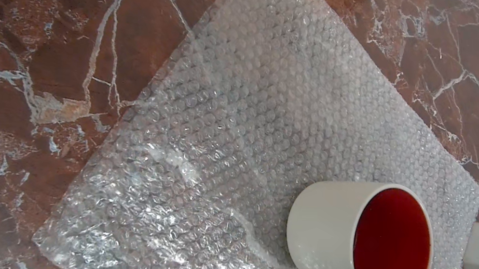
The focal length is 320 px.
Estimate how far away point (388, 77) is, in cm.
36.0
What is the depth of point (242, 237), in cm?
26.8
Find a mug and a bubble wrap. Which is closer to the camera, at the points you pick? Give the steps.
Mug: pixel (323, 232), depth ≈ 24.0 cm
Bubble wrap: pixel (253, 92), depth ≈ 28.3 cm
Compare the depths: 24.0 < 28.3
Closer to the camera: mug
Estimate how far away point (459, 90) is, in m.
0.418
